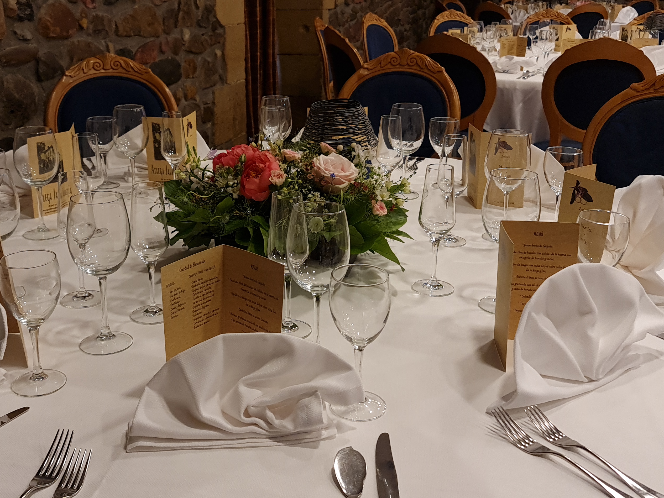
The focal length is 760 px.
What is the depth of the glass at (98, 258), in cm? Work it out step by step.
Opposite edges: (98, 190), (101, 354)
Physical size ≈ 22.3 cm
Size in the image = √((101 - 98)² + (354 - 190)²) = 164 px
Distance from the camera = focal length · physical size / size in the image = 760 · 22.3 / 164 = 103.3 cm
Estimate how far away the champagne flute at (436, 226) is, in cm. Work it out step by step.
Opposite edges: (437, 163), (433, 296)
Physical size ≈ 20.6 cm
Size in the image = √((437 - 433)² + (296 - 163)²) = 133 px
Distance from the camera = focal length · physical size / size in the image = 760 · 20.6 / 133 = 117.7 cm
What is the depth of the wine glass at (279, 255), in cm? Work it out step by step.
Opposite edges: (280, 191), (292, 335)
Physical size ≈ 20.6 cm
Size in the image = √((292 - 280)² + (335 - 191)²) = 144 px
Distance from the camera = focal length · physical size / size in the image = 760 · 20.6 / 144 = 108.7 cm
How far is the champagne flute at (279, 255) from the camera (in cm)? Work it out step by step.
Opposite edges: (280, 191), (291, 334)
Physical size ≈ 20.5 cm
Size in the image = √((291 - 280)² + (334 - 191)²) = 143 px
Distance from the camera = focal length · physical size / size in the image = 760 · 20.5 / 143 = 109.0 cm
